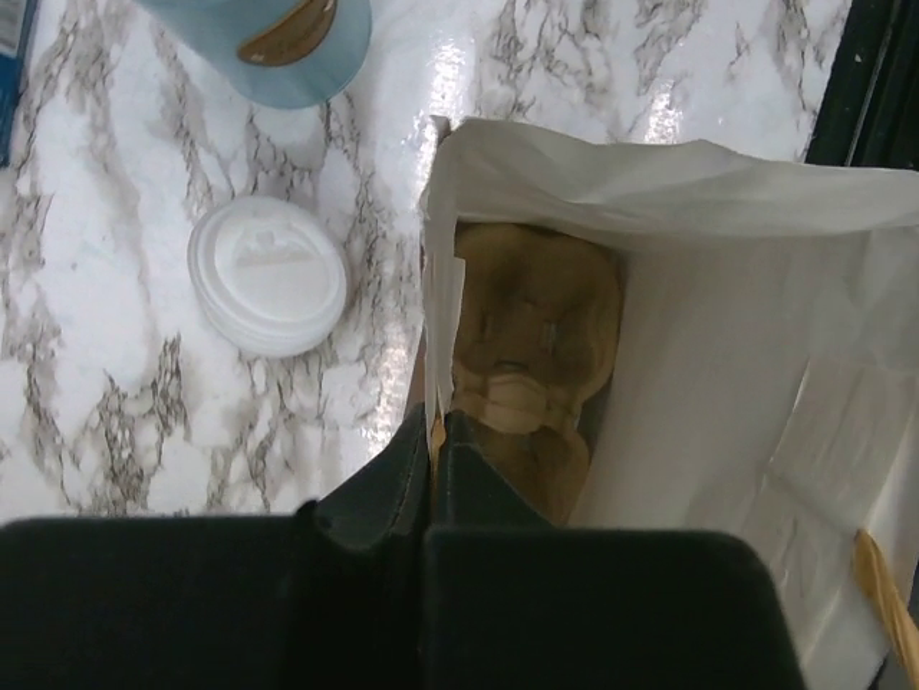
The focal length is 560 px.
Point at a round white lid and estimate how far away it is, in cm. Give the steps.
Position in the image: (269, 273)
Edges: (211, 212), (323, 339)
Size in pixels = sqrt((323 - 211)^2 + (339 - 212)^2) = 169 px
Physical size: about 9.5 cm
Distance from the camera = focal length * physical size / size in pixels = 560 * 9.5 / 169 = 31.5 cm
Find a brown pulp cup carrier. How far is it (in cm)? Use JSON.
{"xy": [537, 334], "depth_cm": 30.7}
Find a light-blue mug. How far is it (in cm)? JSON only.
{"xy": [289, 53], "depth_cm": 28.2}
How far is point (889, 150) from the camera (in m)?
0.358
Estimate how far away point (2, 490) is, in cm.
39.1
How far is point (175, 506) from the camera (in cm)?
39.2
